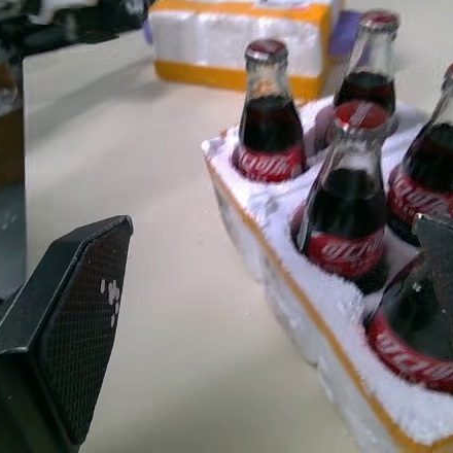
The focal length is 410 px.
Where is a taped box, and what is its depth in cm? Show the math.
Pixel: (205, 21)
Edge pixels: (148, 14), (329, 39)
Size in the image = sqrt((329 - 148)^2 + (39 - 14)^2) = 183 px
Actual size: about 23.8 cm
Distance = focal length * actual size / size in the image = 410 * 23.8 / 183 = 53.3 cm
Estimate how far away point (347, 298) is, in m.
0.22
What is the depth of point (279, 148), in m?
0.29
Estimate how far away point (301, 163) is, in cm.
30.4
